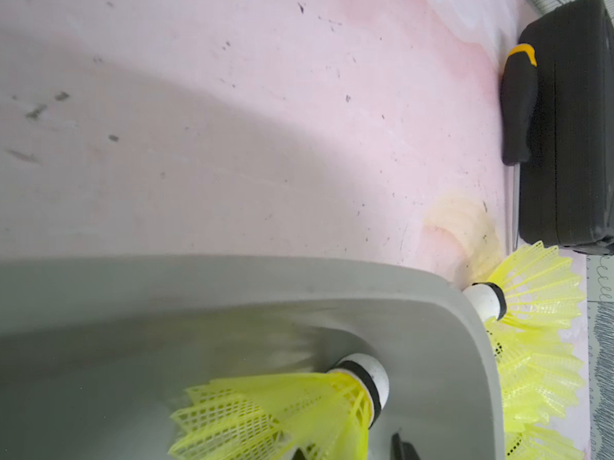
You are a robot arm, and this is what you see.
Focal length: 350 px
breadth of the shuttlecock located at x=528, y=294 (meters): 0.06
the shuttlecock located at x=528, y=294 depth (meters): 0.23
